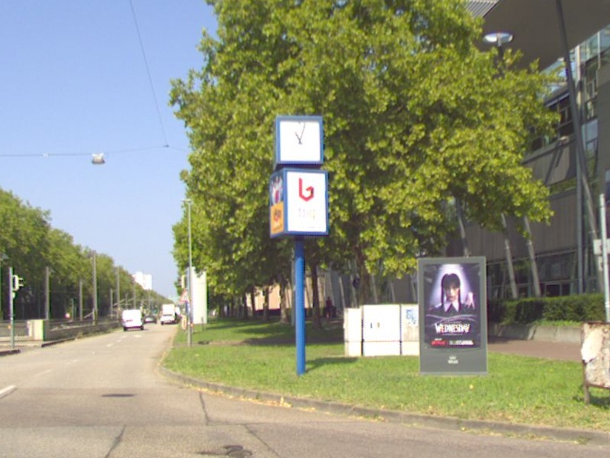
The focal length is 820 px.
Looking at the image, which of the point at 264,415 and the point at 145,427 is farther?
the point at 264,415

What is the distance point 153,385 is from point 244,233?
38.2 feet

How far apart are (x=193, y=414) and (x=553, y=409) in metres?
5.31

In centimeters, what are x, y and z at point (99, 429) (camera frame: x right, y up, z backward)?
(-266, -253, -1047)

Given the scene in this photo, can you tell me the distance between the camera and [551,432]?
988 centimetres

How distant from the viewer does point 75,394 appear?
15.2 m

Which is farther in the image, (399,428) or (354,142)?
(354,142)

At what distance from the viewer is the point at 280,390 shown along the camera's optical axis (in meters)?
14.3

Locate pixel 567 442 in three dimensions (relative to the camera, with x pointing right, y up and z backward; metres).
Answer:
(3.18, -2.52, -9.73)

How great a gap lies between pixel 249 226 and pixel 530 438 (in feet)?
63.6

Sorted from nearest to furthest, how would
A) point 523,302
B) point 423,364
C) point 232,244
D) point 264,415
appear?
1. point 264,415
2. point 423,364
3. point 232,244
4. point 523,302

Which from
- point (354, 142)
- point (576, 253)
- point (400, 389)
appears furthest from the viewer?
point (576, 253)

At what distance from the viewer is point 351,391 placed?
14.1m

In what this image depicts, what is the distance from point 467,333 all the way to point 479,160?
10.5 m

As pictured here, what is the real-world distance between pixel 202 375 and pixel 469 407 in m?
8.13

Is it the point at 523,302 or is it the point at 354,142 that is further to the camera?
the point at 523,302

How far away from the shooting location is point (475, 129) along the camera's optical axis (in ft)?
89.7

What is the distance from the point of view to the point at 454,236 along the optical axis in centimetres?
4206

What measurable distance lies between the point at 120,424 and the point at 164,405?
8.19ft

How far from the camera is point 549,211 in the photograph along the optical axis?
30.6 metres

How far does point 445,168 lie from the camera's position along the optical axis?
27.3 metres

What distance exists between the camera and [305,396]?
534 inches

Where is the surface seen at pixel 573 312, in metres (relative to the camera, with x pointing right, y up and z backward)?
(10.27, -3.11, -30.96)
